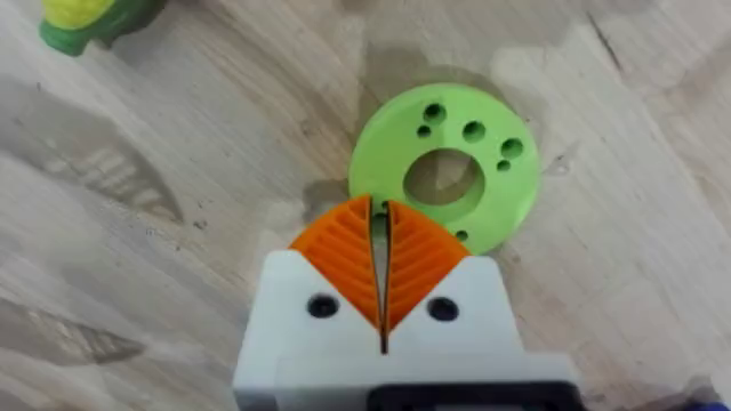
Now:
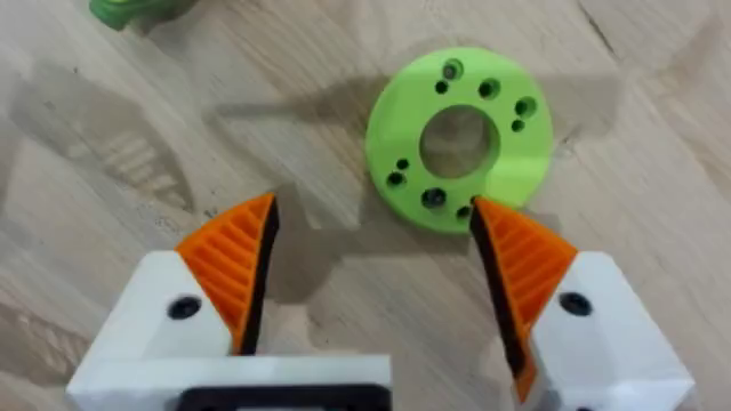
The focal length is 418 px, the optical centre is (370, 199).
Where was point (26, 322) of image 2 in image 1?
[36, 316]
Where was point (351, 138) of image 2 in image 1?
[337, 154]
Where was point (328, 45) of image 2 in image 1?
[310, 59]
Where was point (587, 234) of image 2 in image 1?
[572, 244]
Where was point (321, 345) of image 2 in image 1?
hidden
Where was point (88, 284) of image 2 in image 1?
[89, 286]
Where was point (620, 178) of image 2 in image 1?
[612, 194]
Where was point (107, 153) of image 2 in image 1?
[87, 168]
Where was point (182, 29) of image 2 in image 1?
[147, 41]
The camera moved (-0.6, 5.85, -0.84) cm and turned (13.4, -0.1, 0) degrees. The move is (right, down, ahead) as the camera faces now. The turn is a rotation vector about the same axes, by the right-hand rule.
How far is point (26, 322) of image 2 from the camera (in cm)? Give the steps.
Match in image 1: (36, 316)
Lens distortion: small
Without the rotation = (36, 316) rotated by (-13.4, 0.1, 0) degrees = (3, 431)
Parallax in y = 431 - 322 = 109 px
Pixels from centre = 431 - 199 = 232 px
Depth = (focal length · move down - pixels from centre · move ahead) / parallax = (418 · 5.85 - 232 · (-0.84)) / 109 = (2445.3 - (-194.88)) / 109 = 2640.18 / 109 = 24.2 cm
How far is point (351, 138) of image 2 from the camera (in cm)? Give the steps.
Match in image 1: (337, 154)
Lens distortion: small
Without the rotation = (337, 154) rotated by (-13.4, 0.1, 0) degrees = (338, 252)
Parallax in y = 252 - 138 = 114 px
Pixels from centre = 252 - 199 = 53 px
Depth = (focal length · move down - pixels from centre · move ahead) / parallax = (418 · 5.85 - 53 · (-0.84)) / 114 = (2445.3 - (-44.52)) / 114 = 2489.82 / 114 = 21.8 cm
